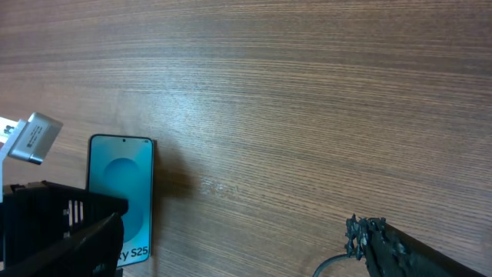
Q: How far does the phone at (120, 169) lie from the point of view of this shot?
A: 0.267 m
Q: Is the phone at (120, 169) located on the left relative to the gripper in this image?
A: Yes
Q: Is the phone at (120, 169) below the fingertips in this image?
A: No
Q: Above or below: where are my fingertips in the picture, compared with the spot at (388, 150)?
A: Below
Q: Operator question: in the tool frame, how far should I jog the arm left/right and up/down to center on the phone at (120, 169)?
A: 0.134 m left, 0.071 m down
